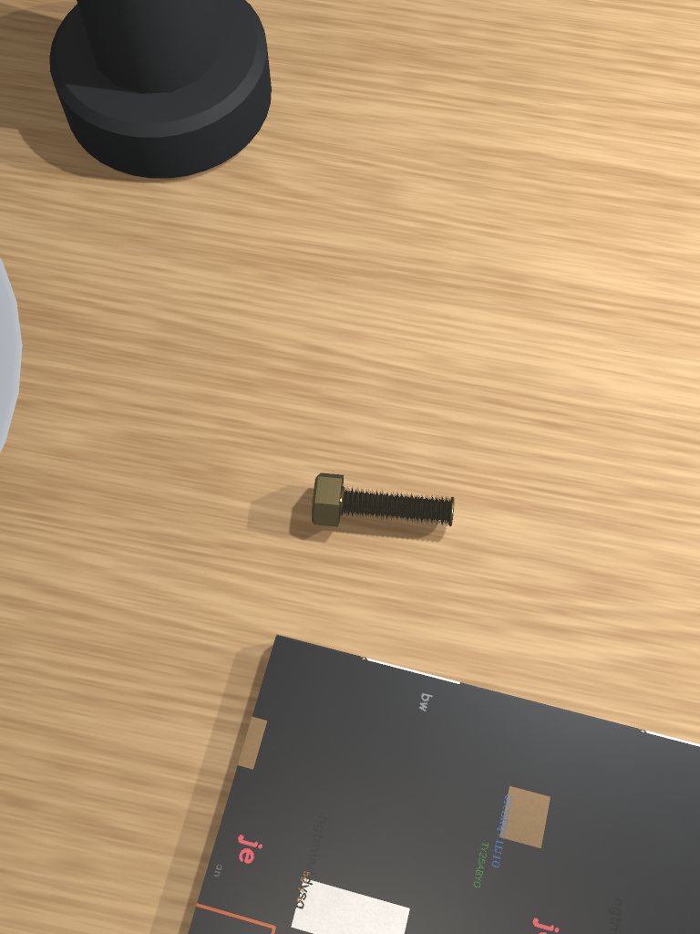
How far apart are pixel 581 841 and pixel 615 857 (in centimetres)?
1.2

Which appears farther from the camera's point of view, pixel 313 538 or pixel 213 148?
pixel 213 148

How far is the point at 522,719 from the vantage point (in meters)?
0.367

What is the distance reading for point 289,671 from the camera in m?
0.374

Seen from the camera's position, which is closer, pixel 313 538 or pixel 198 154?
pixel 313 538

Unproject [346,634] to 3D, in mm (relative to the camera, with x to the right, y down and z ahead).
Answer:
(-1, 63, 390)

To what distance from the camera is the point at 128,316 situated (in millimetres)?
444

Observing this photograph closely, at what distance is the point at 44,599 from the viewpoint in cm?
39.6

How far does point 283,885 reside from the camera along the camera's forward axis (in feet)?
1.137

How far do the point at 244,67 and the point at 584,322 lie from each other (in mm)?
184

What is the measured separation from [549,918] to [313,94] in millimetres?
366

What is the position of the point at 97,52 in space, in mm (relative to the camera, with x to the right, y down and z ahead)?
(-106, -175, 439)

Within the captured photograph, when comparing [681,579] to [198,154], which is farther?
[198,154]

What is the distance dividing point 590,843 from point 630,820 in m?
0.016

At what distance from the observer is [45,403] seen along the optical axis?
42.8cm

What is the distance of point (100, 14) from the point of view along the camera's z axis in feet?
1.350

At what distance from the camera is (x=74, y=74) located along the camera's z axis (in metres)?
0.451
